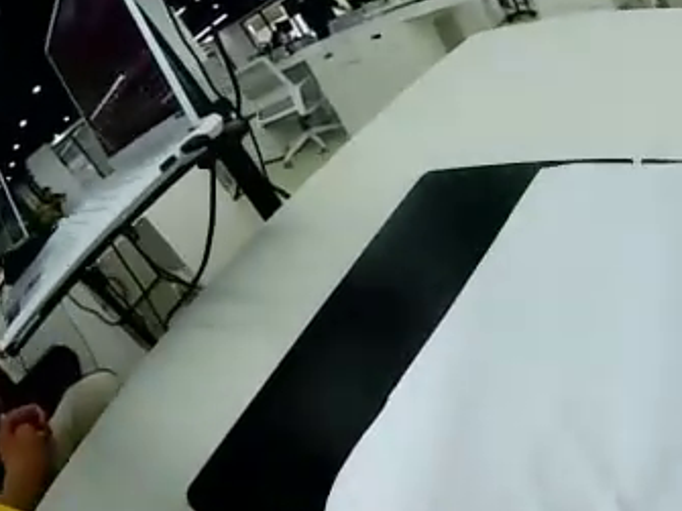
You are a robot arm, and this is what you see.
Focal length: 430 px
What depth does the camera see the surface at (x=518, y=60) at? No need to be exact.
About 22 inches.
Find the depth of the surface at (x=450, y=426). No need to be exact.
About 7 inches.
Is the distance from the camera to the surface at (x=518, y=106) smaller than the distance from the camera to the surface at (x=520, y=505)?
No.
